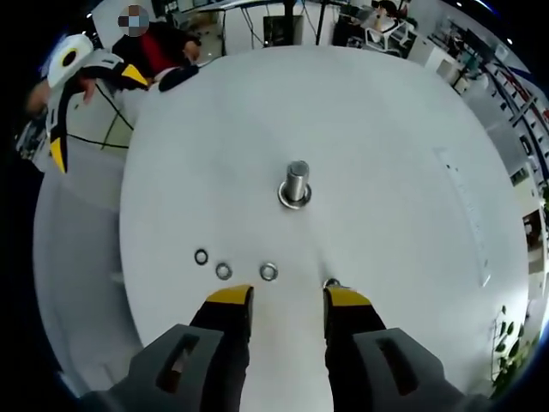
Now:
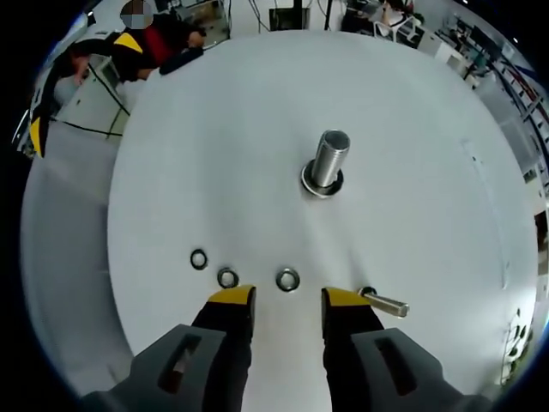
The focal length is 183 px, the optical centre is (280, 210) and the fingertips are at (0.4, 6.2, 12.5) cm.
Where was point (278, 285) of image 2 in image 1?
[262, 276]
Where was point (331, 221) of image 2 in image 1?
[304, 226]
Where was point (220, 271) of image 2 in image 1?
[218, 266]
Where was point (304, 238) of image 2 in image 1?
[282, 239]
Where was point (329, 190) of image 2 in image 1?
[301, 202]
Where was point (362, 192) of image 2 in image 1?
[332, 201]
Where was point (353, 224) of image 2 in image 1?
[321, 228]
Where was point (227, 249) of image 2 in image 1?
[223, 246]
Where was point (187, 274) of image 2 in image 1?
[191, 269]
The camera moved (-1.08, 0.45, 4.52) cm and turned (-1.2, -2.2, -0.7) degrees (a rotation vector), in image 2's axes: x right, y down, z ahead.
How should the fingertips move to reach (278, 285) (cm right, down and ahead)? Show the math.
In image 1: (262, 276)
Lens distortion: small
Without the rotation = (262, 276) rotated by (1.2, 2.2, 0.7) degrees = (268, 271)
Disparity in y = 271 - 285 = -14 px
Pixels from centre = 271 - 210 = 61 px
Depth = (focal length · move down - pixels from centre · move ahead) / disparity = (183 · 0.45 - 61 · 4.52) / (-14) = (82.35 - 275.72) / (-14) = -193.37 / (-14) = 13.8 cm
Right of the camera ≈ -0.1 cm
Down from the camera ≈ 6.1 cm
From the fingertips = (right, down, depth) - fingertips = (-0.1, 6.1, 13.8) - (0.4, 6.2, 12.5) = (-0.5, -0.1, 1.3) cm
Would closing now pinch that exact spot? maybe
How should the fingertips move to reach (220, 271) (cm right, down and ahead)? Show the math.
In image 1: (218, 266)
Lens distortion: small
Without the rotation = (218, 266) rotated by (1.2, 2.2, 0.7) degrees = (225, 260)
Disparity in y = 260 - 271 = -11 px
Pixels from centre = 260 - 210 = 50 px
Depth = (focal length · move down - pixels from centre · move ahead) / disparity = (183 · 0.45 - 50 · 4.52) / (-11) = (82.35 - 226) / (-11) = -143.65 / (-11) = 13.1 cm
Right of the camera ≈ -4.6 cm
Down from the camera ≈ 4.8 cm
From the fingertips = (right, down, depth) - fingertips = (-4.6, 4.8, 13.1) - (0.4, 6.2, 12.5) = (-5.0, -1.4, 0.6) cm
Would closing now pinch that exact spot? no
